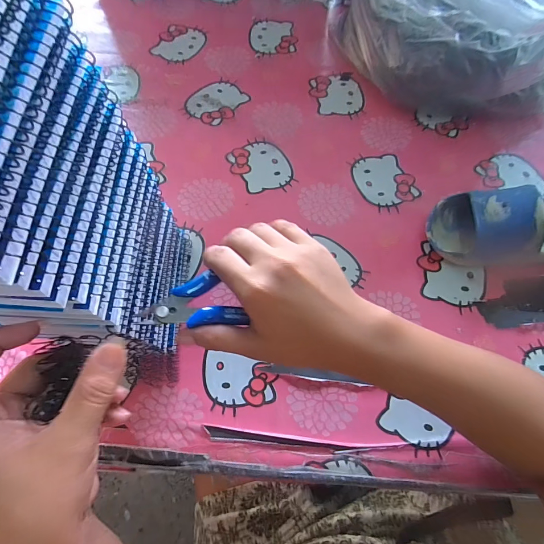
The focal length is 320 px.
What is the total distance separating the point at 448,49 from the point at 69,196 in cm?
42.7

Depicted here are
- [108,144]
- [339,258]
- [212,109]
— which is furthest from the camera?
[212,109]

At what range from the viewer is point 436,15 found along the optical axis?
382 millimetres

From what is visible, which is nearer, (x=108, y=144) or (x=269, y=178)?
(x=108, y=144)

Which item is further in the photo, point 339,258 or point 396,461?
point 339,258

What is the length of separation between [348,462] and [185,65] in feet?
1.887

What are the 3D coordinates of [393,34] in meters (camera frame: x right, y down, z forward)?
(0.145, -0.281, 0.423)

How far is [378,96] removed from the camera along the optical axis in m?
0.494

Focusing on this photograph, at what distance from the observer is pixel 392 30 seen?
1.385 feet

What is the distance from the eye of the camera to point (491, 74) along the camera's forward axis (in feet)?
1.303

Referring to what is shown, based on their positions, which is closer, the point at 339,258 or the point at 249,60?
the point at 339,258

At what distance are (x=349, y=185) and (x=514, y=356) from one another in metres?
0.264

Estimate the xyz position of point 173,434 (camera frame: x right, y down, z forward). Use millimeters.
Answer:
(-93, 153, 286)

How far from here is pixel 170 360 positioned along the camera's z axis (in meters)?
0.305

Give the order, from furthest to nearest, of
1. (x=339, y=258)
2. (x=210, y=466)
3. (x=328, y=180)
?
1. (x=328, y=180)
2. (x=339, y=258)
3. (x=210, y=466)

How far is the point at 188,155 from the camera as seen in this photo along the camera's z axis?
44.3 centimetres

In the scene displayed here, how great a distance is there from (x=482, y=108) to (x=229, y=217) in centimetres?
35.5

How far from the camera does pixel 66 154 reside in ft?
0.539

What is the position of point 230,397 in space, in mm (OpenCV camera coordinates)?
(-40, 124, 302)

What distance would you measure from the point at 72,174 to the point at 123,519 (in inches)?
46.30

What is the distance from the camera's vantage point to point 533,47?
0.379 m

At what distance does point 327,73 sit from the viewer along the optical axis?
1.684 ft

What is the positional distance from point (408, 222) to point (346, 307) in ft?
0.782
